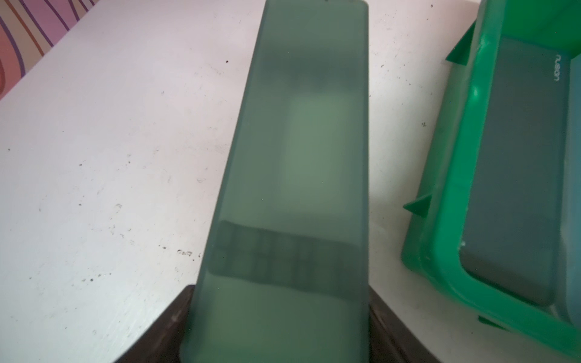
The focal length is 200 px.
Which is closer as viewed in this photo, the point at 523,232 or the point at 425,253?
the point at 425,253

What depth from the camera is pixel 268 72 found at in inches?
4.66

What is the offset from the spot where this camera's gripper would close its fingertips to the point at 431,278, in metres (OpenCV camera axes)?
(0.071, -0.007, 0.002)

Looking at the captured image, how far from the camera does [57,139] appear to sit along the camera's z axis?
0.621 feet

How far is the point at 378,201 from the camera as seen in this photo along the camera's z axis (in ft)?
0.53

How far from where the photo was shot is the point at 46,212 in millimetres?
167

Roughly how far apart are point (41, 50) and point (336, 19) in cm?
31.9

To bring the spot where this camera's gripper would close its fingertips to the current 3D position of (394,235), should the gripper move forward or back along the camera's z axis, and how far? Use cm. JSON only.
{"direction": "forward", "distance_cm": 5.7}

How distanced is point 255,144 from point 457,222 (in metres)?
0.10

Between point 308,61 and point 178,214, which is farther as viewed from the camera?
point 178,214

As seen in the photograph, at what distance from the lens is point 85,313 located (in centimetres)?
14.3

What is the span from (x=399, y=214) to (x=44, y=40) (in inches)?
15.89

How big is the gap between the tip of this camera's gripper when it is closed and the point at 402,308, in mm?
97

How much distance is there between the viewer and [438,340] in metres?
0.13

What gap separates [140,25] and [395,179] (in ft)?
1.03

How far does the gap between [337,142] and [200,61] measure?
0.19 metres

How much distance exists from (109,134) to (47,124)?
6.6 cm

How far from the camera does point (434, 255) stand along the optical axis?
0.306ft

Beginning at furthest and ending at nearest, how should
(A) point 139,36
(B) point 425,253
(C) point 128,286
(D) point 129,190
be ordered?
(A) point 139,36, (D) point 129,190, (C) point 128,286, (B) point 425,253

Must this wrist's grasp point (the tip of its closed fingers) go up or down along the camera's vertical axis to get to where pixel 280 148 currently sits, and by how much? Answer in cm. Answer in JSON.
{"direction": "up", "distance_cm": 6.6}

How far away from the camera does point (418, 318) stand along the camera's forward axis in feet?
0.45

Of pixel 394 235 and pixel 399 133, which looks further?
pixel 399 133

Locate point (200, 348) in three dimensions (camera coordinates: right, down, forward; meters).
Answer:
(-0.031, 0.058, 0.075)

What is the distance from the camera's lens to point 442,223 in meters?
0.10

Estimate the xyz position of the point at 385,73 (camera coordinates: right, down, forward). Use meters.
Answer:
(0.102, -0.100, 0.201)

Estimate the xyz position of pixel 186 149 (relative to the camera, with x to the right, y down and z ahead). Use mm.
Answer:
(-86, -26, 182)

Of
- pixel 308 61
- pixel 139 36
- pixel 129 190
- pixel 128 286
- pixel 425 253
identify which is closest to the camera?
pixel 425 253
